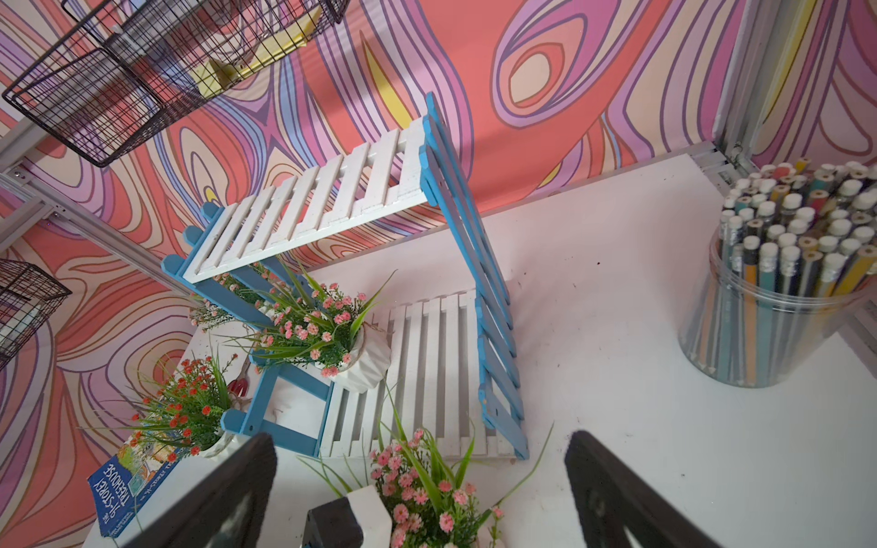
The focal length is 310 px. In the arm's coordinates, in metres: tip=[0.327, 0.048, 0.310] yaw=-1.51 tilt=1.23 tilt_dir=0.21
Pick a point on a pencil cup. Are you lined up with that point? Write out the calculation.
Pencil cup: at (750, 332)
Going straight down, the gripper lands at: (546, 535)
Gap right in the picture ≈ 0.195 m
Gap up in the picture ≈ 0.105 m
Picture right, in the arm's axes = (cos(yaw), sin(yaw)) = (cos(-1.51), sin(-1.51)) = (0.061, -0.998)
Picture up, in the arm's axes = (-sin(yaw), cos(yaw)) = (0.998, 0.061)
Move = gap right × picture right + gap up × picture up = 0.195 × (0.061, -0.998) + 0.105 × (0.998, 0.061) = (0.117, -0.188) m
Goal = tip + move = (0.327, 0.048) + (0.117, -0.188) = (0.444, -0.140) m
Distance to move = √(0.117² + (-0.188)²) = 0.221 m
Lined up (within 0.02 m)? 0.221 ≥ 0.02, so no
